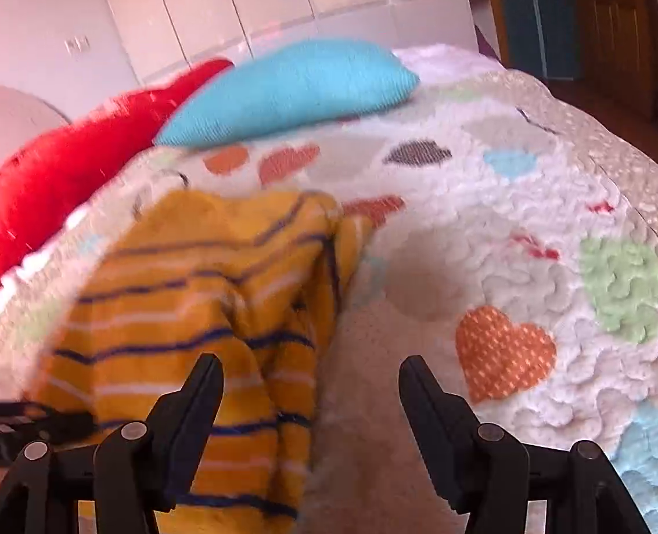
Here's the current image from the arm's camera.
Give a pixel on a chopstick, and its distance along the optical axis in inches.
Not in view
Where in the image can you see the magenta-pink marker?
Not in frame
Find a quilt and give the pixel.
(576, 331)
How far from the spot at pixel (333, 314) is the spot at pixel (320, 321)?
Approximately 0.5 in
the depth at the spot at pixel (108, 517)?
Approximately 1.7 in
